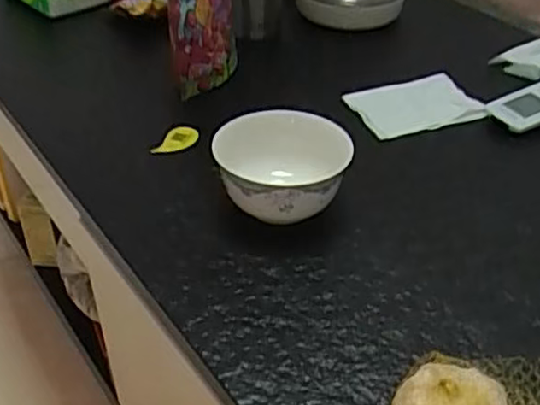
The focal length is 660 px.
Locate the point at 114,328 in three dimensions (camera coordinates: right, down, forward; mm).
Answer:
(-165, 134, 703)

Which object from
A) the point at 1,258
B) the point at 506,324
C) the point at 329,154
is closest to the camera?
the point at 506,324

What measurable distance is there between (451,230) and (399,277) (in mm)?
85

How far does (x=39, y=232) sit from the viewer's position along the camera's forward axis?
0.883 metres

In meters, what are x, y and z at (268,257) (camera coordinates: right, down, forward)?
(-0.001, 0.044, 0.519)

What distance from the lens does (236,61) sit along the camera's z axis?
746 millimetres

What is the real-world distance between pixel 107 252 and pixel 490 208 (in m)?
0.328

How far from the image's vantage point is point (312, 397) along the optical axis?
41.3cm

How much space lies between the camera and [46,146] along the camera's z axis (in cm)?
65.1

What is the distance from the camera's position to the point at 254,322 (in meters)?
0.462

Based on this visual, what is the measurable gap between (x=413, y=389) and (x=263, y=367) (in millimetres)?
103

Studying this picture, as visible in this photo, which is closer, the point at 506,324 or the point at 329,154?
the point at 506,324

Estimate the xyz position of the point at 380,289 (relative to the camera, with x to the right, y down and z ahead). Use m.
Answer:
(0.083, 0.065, 0.489)

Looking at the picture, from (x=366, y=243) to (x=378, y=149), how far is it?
0.147m

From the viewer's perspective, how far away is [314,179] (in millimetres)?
502

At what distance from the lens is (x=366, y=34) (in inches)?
35.72

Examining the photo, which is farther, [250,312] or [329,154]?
[329,154]

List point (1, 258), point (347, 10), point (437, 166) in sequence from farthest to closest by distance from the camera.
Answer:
point (1, 258), point (347, 10), point (437, 166)

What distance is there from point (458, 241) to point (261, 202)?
0.543ft

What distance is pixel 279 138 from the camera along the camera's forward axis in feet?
1.941

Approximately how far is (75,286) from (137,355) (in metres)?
0.116

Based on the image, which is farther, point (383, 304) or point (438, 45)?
point (438, 45)

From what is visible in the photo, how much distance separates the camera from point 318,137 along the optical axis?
1.890ft
